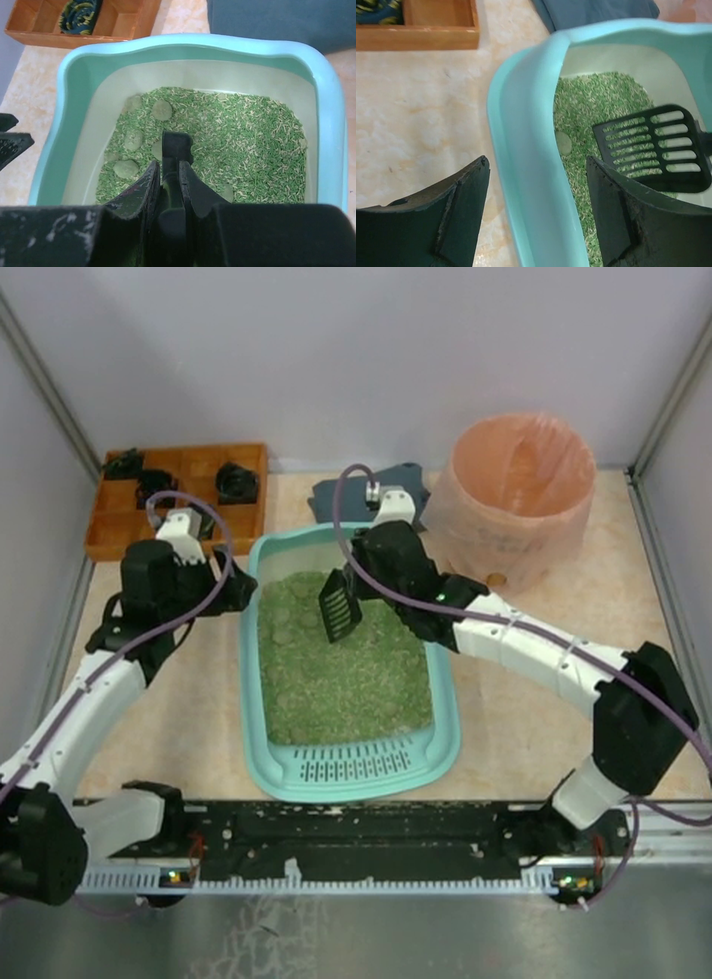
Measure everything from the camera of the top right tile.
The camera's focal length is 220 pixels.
Given the spot at 568,221 and the black scoop seen at 653,147, the farther one from the lens is the black scoop seen at 653,147.
From the lens, the spot at 533,85 is about 17.2 centimeters away.
The spot at 514,127 lies at roughly 20.9 centimeters from the camera.
Measured point to point, the spot at 414,165 and the black scoop seen at 653,147 are 29.4 centimeters apart.
The spot at 552,122 has a depth from the camera of 17.9 centimeters.
From the spot at 552,122 to the spot at 514,127 it is 4.5 centimeters.
